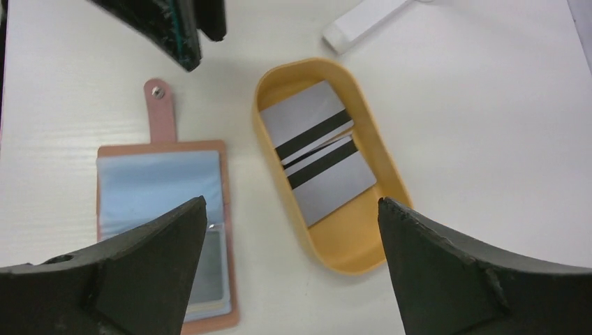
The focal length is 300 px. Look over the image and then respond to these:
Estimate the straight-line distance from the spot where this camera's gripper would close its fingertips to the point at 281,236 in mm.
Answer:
132

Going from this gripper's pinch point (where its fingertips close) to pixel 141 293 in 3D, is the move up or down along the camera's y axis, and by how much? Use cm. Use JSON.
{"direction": "down", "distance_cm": 1.9}

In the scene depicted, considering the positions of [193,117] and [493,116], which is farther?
[493,116]

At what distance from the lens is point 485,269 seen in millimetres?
66

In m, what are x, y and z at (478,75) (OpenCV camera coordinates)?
(0.232, -0.117, 0.376)

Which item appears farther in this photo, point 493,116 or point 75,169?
point 493,116

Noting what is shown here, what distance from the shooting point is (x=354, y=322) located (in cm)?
27.3

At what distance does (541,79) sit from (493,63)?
7.9 cm

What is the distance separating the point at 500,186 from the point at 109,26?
0.443 meters

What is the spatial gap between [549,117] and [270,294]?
418 millimetres

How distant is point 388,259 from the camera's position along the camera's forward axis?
0.435 ft

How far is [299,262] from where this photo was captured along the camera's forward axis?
27.3cm

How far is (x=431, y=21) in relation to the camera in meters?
0.376

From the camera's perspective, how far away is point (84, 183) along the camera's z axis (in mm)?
244

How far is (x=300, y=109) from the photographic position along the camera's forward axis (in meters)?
0.283

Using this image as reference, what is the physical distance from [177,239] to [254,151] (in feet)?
0.585

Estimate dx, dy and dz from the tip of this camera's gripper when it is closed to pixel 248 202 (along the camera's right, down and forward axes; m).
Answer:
(-0.040, 0.014, 0.123)

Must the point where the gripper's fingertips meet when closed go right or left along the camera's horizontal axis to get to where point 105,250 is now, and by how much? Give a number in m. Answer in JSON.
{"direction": "left", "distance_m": 0.050}

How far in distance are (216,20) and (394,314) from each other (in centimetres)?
29.1

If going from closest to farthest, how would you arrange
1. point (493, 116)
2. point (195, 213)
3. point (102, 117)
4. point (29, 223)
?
1. point (195, 213)
2. point (29, 223)
3. point (102, 117)
4. point (493, 116)

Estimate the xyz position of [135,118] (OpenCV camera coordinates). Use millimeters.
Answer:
(-140, -44, 265)

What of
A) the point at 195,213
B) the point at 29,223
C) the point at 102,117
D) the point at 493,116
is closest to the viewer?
the point at 195,213

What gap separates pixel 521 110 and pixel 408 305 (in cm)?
38.8

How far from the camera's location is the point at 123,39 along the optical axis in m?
0.277

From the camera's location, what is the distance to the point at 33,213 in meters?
0.232

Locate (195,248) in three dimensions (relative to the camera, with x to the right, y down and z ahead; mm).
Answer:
(-43, 35, 130)

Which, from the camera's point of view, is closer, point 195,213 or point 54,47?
point 195,213
